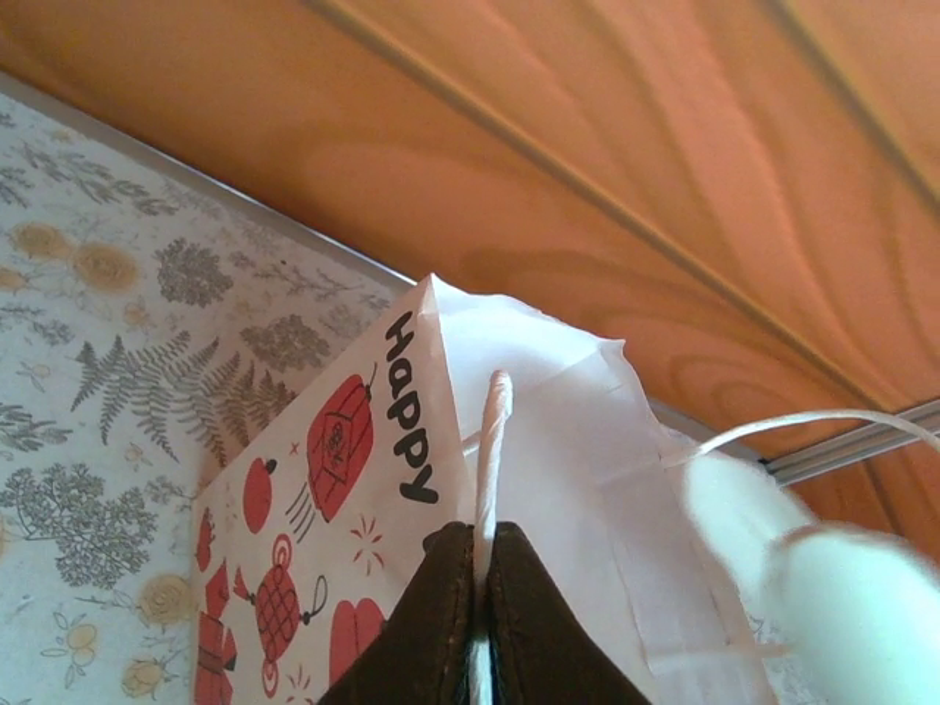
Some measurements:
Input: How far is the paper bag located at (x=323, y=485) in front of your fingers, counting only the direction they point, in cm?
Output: approx. 9.7 cm
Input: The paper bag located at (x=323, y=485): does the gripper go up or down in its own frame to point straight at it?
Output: down
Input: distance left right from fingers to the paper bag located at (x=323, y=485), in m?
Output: 0.057 m to the left
